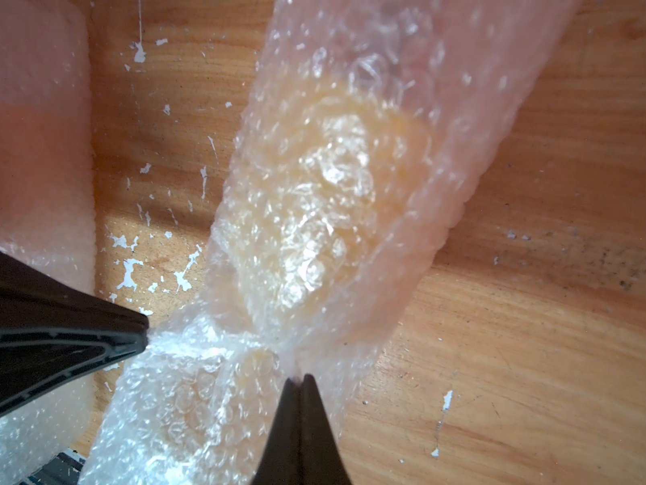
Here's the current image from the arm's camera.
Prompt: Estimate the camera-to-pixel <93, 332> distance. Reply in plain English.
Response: About 4.4 in.

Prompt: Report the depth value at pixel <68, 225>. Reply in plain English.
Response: It's 7.1 in away.

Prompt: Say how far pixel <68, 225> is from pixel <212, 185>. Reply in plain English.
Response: Around 4.2 in, point to point.

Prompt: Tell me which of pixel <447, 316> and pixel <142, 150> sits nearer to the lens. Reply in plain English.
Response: Looks like pixel <447, 316>.

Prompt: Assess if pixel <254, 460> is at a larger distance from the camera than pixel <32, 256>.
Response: nope

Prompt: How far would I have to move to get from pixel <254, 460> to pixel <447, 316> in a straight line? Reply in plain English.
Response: approx 5.0 in

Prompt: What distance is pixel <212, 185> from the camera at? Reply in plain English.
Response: Roughly 7.3 in.

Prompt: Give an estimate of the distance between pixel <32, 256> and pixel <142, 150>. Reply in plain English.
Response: Somewhere around 3.8 in.

